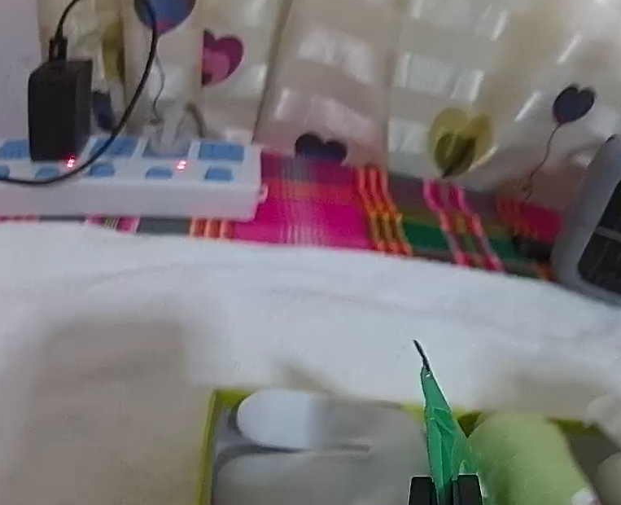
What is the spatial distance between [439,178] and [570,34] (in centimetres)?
18.0

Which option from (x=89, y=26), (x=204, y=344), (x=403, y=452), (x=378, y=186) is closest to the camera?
(x=403, y=452)

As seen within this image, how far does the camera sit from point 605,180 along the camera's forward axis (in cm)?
31.2

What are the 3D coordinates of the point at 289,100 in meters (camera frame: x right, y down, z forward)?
(-0.022, -0.124, 0.399)

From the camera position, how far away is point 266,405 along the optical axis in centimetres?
16.8

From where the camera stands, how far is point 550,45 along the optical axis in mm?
358

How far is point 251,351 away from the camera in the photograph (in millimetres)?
234

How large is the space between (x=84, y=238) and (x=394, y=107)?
26.2cm

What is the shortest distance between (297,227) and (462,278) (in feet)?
0.391

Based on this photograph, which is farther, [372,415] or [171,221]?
[171,221]

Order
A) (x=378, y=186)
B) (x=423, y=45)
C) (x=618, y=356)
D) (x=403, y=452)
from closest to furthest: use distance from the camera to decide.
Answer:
(x=403, y=452)
(x=618, y=356)
(x=423, y=45)
(x=378, y=186)

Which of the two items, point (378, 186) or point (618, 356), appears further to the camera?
point (378, 186)

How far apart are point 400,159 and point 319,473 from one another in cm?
33.8

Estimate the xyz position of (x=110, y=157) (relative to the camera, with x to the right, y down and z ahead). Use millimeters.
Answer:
(-145, -72, 338)

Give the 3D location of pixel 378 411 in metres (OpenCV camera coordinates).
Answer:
(0.024, 0.057, 0.172)

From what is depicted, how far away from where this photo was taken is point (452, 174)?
1.483 ft

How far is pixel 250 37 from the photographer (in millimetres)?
375

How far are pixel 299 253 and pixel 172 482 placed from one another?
0.167 metres

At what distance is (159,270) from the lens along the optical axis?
268 millimetres

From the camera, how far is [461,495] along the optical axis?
9.5 cm

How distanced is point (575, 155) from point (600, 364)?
9.01 inches

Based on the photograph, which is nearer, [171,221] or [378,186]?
[171,221]

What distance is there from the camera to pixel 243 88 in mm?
401
